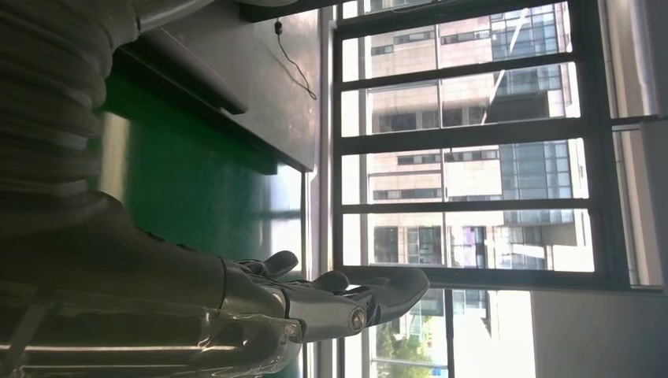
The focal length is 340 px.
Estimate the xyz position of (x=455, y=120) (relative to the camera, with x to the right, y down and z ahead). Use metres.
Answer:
(0.873, -0.517, 2.402)

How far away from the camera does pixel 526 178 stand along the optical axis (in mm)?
2149

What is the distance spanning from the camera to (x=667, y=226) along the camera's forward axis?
163.6 cm

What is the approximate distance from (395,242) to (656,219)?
1.41 metres

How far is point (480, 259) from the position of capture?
216.9 centimetres

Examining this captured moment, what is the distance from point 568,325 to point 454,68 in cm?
178.7

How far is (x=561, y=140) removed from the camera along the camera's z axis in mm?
2107

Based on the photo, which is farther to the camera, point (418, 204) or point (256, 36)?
point (418, 204)

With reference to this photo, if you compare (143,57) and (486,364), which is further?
(486,364)

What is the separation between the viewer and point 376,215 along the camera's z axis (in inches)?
99.09

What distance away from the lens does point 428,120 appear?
2.48 m

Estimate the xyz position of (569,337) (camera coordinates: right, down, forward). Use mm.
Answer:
(1181, 717, 1671)

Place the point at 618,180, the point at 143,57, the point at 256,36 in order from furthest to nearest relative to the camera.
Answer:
1. the point at 618,180
2. the point at 256,36
3. the point at 143,57

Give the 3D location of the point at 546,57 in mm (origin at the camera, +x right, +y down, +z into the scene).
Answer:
(1418, -907, 2229)

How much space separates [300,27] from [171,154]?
0.42 m

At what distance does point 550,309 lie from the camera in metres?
1.73

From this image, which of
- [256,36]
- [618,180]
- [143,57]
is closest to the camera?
[143,57]

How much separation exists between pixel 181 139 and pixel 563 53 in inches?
102.39

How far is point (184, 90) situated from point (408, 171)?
2.23 meters

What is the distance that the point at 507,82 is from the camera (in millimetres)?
2305

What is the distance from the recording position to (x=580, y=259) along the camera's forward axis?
1.93 m

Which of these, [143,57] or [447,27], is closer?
[143,57]

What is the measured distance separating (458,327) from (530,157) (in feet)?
3.89
